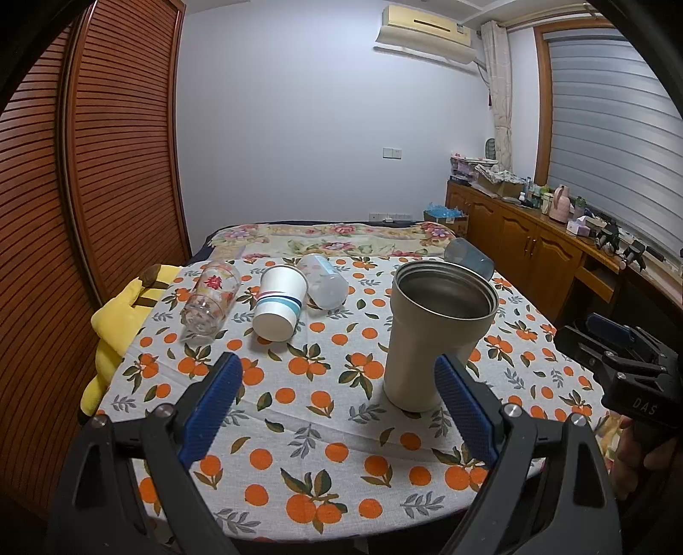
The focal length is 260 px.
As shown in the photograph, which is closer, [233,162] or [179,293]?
[179,293]

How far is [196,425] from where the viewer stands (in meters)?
0.07

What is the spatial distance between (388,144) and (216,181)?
4.969ft

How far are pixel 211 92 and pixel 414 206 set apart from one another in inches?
83.05

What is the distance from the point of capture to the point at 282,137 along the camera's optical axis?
186.6cm

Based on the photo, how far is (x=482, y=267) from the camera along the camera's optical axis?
1.423ft

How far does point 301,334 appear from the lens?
1.099 ft

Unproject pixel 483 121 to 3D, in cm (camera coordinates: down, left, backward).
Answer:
(-159.5, -140.3, -191.9)

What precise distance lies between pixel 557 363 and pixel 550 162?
2.05m

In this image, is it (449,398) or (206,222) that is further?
(206,222)

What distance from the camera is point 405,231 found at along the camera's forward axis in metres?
1.50

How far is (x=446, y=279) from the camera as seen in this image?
231 mm

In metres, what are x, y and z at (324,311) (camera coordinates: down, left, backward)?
(0.040, 0.022, -0.379)

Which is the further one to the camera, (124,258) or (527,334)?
(124,258)

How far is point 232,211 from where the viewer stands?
2.12 metres

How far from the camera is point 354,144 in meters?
1.98

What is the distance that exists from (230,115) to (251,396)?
2225 mm

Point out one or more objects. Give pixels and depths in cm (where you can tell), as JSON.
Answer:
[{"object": "beige metal tumbler", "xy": [431, 337], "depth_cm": 17.5}, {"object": "cluttered sideboard", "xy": [533, 238], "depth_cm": 128.0}, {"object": "wooden wardrobe", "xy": [86, 170]}, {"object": "floral cover", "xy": [333, 243], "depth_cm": 129.5}, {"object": "frosted plastic cup", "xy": [324, 283], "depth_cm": 36.3}, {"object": "yellow plush toy", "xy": [115, 320], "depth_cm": 40.2}]
